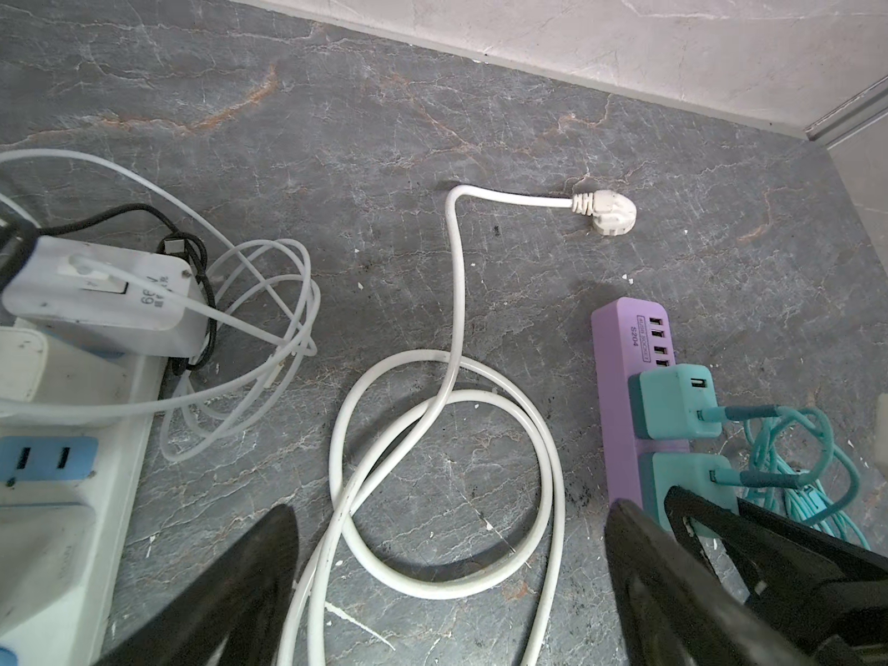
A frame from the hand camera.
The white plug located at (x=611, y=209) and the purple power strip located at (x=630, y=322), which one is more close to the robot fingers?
the purple power strip

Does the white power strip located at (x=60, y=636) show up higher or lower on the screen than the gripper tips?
lower

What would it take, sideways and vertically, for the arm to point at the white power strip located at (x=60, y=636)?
left: 148 mm, down: 78 mm

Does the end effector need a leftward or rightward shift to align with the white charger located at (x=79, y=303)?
left

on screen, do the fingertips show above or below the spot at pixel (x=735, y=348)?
below

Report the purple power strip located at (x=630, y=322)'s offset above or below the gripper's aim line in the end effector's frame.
down: 42 mm

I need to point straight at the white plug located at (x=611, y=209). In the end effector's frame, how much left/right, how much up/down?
right: 131 mm, up: 24 mm

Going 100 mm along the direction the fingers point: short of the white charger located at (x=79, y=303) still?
no

